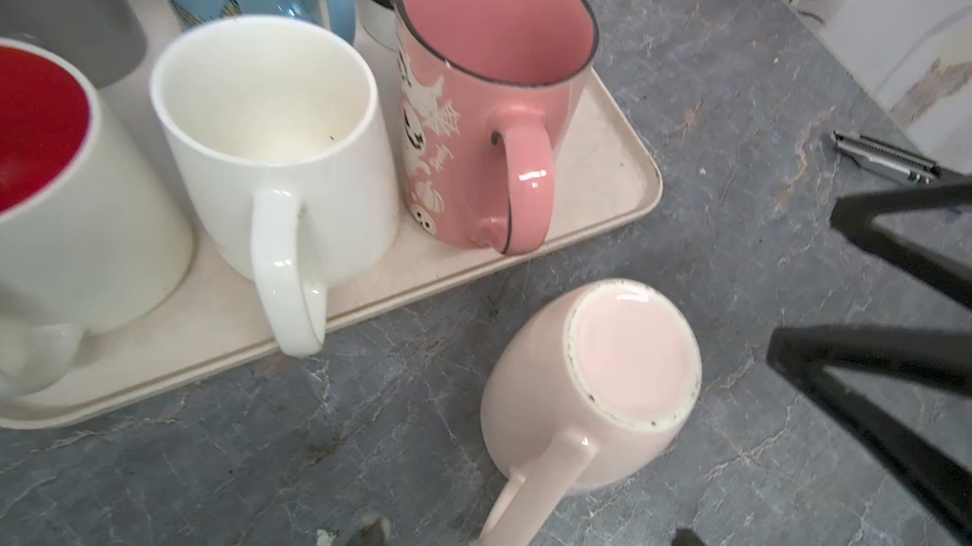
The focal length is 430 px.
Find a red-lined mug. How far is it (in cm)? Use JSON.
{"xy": [498, 31], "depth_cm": 21.4}
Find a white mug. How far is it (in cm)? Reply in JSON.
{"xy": [264, 92], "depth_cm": 19.9}
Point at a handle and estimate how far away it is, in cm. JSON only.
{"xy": [533, 494], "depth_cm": 15.9}
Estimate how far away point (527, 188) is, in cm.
15.9
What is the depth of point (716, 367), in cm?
27.7
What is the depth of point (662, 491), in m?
0.237
